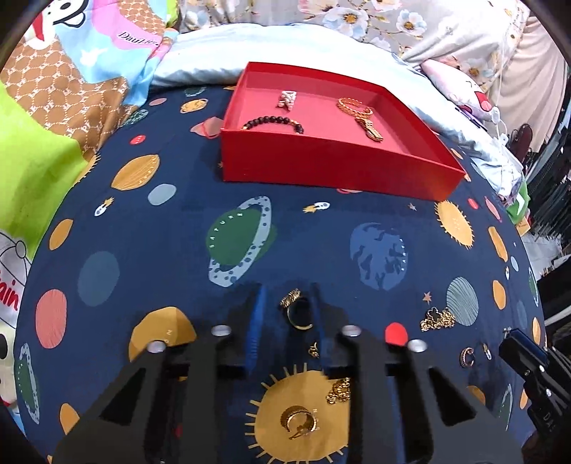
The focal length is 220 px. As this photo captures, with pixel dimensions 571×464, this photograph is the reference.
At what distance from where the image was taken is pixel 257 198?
165mm

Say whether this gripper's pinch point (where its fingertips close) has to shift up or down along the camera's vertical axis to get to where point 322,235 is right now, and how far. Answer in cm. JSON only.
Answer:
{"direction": "up", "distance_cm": 3.3}

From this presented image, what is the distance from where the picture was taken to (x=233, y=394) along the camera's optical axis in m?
0.091

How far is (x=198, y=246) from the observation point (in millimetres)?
136

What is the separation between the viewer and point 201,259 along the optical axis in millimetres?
132

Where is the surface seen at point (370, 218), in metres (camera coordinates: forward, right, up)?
(0.170, 0.069, 0.011)

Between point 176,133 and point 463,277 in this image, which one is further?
point 176,133

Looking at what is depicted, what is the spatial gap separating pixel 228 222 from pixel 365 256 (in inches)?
3.90

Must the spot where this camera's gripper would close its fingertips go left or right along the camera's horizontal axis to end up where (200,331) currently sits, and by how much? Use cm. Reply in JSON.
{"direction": "left", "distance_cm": 4.7}

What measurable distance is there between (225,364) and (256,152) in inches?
5.25

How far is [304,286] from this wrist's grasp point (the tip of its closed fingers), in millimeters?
12

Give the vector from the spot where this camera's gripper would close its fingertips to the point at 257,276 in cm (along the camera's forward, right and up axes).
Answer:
(0.1, -1.7, 0.8)

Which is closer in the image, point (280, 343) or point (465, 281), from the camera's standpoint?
point (280, 343)

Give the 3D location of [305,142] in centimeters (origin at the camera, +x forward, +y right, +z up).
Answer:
(14.4, 1.4, 6.2)

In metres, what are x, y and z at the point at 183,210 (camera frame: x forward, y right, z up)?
(0.151, -0.076, 0.016)

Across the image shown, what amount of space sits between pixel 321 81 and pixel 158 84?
10.92 inches

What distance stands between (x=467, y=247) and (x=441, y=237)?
4.5 centimetres

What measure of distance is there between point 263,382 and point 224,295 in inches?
2.16

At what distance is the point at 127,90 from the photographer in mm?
205

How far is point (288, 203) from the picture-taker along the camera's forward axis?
6.52 inches

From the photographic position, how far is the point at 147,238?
133mm

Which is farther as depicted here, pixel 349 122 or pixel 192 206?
pixel 349 122

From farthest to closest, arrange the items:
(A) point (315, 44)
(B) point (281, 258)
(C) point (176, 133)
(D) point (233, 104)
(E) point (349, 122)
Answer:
(A) point (315, 44), (E) point (349, 122), (C) point (176, 133), (D) point (233, 104), (B) point (281, 258)

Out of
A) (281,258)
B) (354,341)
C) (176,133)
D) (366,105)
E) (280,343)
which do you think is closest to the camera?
(354,341)

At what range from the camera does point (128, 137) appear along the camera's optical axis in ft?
0.659

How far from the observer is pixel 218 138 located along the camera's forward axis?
0.676 feet

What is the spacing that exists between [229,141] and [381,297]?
149 millimetres
